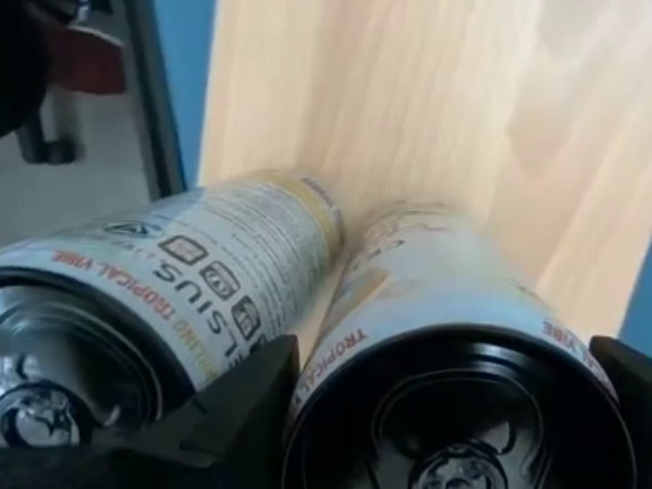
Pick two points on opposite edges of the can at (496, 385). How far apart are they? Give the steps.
True size ≈ 4.7 cm
Opposite edges: (297, 385), (611, 385)
Apparent size = 611 - 297 = 314 px
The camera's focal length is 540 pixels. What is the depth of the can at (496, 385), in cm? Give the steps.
Depth = focal length * true size / apparent size = 540 * 4.7 / 314 = 8.1 cm
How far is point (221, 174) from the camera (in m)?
0.214
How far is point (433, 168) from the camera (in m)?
0.214
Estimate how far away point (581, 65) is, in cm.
20.4
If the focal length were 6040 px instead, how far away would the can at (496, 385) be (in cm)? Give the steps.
Depth = focal length * true size / apparent size = 6040 * 4.7 / 314 = 90.4 cm
